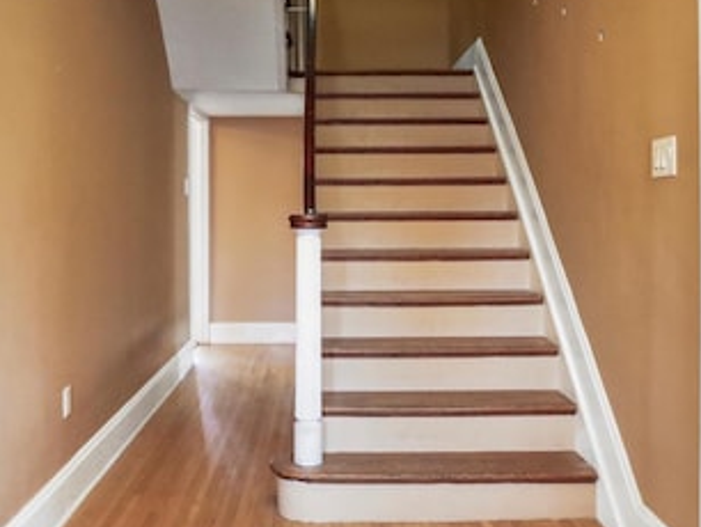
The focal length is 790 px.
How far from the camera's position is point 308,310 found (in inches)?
116

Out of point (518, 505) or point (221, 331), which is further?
point (221, 331)

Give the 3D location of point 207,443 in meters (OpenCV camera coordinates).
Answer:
(-0.67, 0.82, 3.74)

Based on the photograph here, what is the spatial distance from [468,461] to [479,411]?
192 millimetres

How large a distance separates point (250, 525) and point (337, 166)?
230cm

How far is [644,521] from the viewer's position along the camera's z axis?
2.48 meters

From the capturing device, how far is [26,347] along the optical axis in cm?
246

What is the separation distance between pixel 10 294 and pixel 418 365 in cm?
161

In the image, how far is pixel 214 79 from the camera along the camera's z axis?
4.52m

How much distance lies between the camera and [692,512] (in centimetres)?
219

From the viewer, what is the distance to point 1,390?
2.27 meters

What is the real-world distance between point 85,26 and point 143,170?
117 cm

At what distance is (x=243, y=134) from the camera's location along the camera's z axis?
6.31 meters

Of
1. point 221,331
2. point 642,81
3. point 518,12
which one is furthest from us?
point 221,331

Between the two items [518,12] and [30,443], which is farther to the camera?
[518,12]

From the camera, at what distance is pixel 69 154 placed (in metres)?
2.83

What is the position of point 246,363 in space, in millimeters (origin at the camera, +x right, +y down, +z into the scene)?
(-736, 682, 5628)

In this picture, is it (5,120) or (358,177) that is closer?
(5,120)

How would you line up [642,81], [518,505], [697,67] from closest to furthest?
[697,67] → [642,81] → [518,505]

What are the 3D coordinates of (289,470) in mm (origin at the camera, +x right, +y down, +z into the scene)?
(-216, 716, 2856)

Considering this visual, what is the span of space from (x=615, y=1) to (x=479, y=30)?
2.52 meters

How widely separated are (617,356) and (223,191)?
4200 millimetres

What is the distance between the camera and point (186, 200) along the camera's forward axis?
5.50 m
